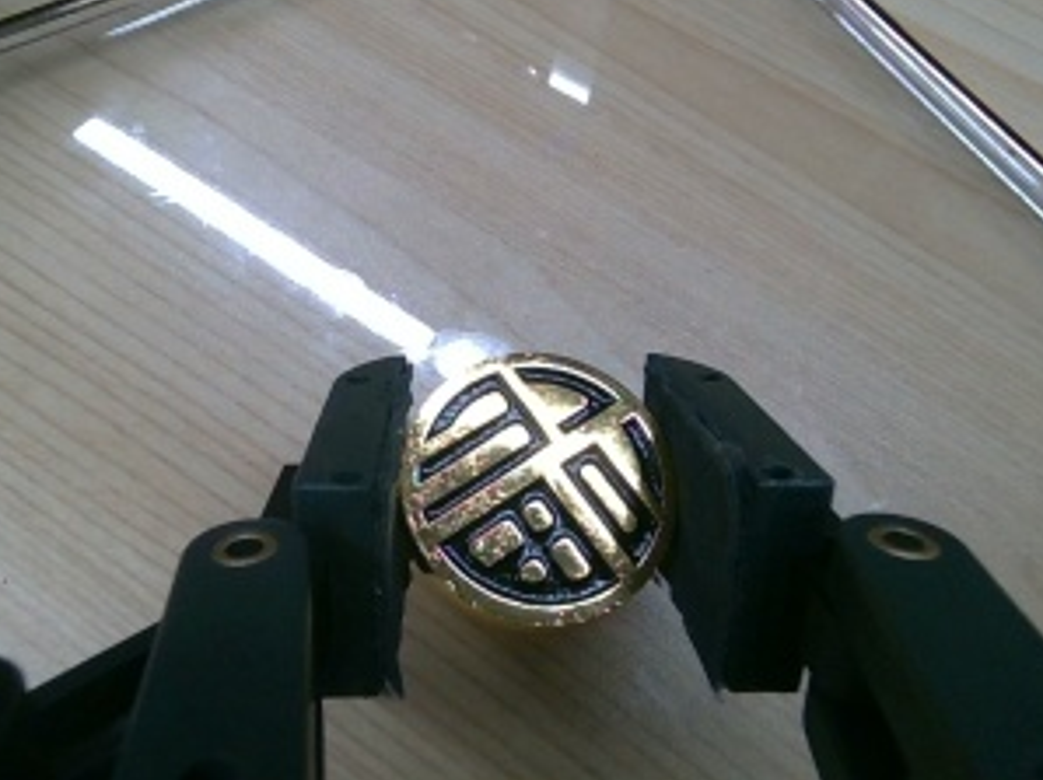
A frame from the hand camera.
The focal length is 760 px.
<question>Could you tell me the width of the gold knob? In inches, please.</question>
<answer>1.1 inches</answer>
